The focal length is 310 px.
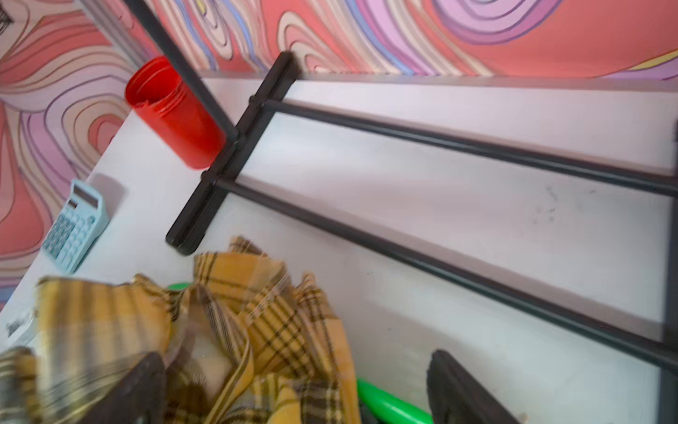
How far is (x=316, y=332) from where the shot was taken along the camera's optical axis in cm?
26.3

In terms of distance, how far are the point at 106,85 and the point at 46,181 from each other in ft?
0.798

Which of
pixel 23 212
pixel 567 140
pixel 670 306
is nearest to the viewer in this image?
pixel 670 306

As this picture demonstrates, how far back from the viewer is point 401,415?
25.8 cm

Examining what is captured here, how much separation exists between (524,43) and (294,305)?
1.526 ft

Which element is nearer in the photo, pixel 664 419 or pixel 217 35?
pixel 664 419

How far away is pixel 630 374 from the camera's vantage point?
32.8 cm

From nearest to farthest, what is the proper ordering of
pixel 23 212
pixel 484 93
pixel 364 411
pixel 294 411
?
1. pixel 294 411
2. pixel 364 411
3. pixel 484 93
4. pixel 23 212

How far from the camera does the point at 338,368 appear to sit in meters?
0.255

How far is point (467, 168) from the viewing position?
441 millimetres

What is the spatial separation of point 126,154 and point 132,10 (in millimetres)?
383

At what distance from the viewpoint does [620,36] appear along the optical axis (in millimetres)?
427

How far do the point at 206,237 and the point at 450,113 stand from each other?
41.5cm

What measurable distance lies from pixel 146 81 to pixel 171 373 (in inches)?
21.01

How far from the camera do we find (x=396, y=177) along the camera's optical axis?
0.457 metres

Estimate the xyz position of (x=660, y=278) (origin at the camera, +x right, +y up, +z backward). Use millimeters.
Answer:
(307, -58, -352)

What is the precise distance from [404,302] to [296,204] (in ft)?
0.594

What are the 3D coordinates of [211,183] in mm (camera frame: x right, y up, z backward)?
(-207, 43, -482)

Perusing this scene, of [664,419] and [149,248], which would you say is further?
[149,248]

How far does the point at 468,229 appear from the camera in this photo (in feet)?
1.342

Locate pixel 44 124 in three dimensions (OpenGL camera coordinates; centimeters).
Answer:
(-60.9, 16.9, -56.5)

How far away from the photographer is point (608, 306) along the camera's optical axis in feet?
1.154
